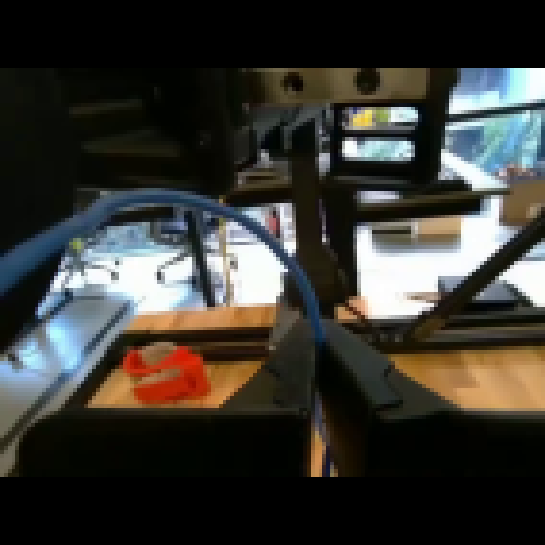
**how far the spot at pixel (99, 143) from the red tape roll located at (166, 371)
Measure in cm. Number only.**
48.3

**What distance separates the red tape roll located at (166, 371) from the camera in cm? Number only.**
53.2

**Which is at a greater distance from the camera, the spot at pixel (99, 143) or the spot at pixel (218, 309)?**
spot at pixel (218, 309)

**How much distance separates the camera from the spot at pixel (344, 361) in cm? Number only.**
7.6

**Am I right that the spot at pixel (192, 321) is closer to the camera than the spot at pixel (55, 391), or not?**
yes

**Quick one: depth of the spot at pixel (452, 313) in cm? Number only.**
54.3

